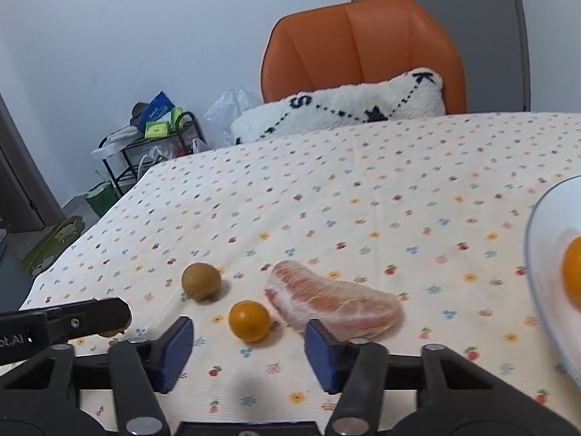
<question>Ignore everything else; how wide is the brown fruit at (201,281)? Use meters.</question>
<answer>0.029 m.</answer>
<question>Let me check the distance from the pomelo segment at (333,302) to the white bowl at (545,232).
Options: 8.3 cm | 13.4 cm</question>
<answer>13.4 cm</answer>
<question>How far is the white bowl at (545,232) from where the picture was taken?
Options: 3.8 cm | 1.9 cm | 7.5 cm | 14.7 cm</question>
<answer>14.7 cm</answer>
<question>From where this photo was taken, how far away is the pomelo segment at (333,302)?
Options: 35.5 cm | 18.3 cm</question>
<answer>18.3 cm</answer>
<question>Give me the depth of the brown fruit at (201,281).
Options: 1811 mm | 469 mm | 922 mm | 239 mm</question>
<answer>239 mm</answer>
